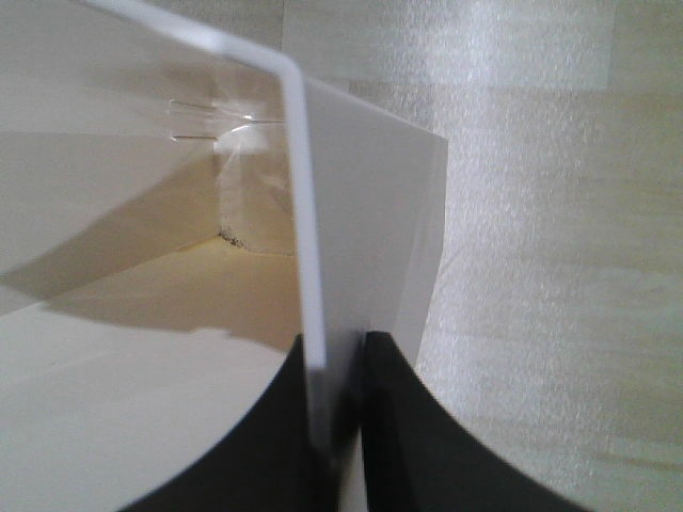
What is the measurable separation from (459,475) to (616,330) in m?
0.70

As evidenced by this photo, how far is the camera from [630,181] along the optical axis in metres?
0.66

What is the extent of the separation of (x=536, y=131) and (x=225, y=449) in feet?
2.20

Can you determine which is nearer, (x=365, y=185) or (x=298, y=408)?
(x=298, y=408)

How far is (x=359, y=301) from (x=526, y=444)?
79.5cm

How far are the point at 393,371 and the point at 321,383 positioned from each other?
0.045 ft

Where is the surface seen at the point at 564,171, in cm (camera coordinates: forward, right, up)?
(66.6, 27.6, 8.4)

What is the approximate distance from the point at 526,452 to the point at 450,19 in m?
0.67

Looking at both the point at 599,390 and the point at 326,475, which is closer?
the point at 326,475

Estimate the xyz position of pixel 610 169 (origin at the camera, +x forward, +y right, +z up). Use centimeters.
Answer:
(66.1, 33.1, 8.5)

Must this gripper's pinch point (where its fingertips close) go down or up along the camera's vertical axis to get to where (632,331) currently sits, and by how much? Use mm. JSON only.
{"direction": "down", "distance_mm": 87}

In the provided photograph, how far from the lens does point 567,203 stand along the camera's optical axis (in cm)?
66.6

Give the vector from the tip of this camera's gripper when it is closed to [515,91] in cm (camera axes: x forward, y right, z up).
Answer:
(53.7, 21.3, 21.2)

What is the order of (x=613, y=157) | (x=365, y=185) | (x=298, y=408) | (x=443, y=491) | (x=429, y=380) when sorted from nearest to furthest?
(x=443, y=491), (x=298, y=408), (x=365, y=185), (x=613, y=157), (x=429, y=380)

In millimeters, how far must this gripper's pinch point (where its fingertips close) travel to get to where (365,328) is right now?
12

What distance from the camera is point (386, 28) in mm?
694

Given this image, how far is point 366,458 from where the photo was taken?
8.8 cm

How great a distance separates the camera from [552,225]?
2.197ft

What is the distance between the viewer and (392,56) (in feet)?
2.33

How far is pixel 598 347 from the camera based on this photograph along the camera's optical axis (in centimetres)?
69.0

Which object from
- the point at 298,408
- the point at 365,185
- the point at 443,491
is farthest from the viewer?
the point at 365,185

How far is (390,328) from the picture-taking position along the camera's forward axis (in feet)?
0.57

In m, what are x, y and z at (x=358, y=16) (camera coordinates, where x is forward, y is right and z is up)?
(0.696, 0.020, 0.291)

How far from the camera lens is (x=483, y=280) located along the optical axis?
0.71 metres

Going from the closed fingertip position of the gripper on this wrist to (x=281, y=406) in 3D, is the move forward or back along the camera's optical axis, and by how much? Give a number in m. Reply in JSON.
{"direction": "back", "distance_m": 0.038}

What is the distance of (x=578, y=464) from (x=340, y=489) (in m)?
0.75

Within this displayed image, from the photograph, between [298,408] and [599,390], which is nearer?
[298,408]
